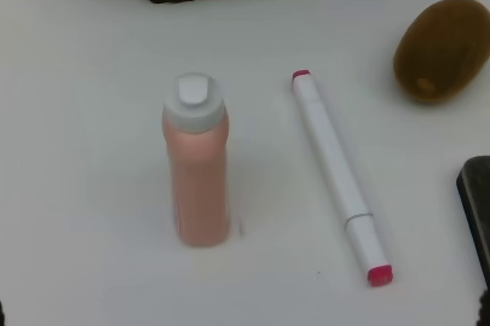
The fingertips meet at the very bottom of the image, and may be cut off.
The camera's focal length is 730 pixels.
Input: How far should I advance the hand so its fingertips are level with the bottle?
[A] 9 inches
[B] 5 inches
[C] 7 inches
Output: A
Input: The bottle is to the right of the end effector, true?
[A] No
[B] Yes
Output: A
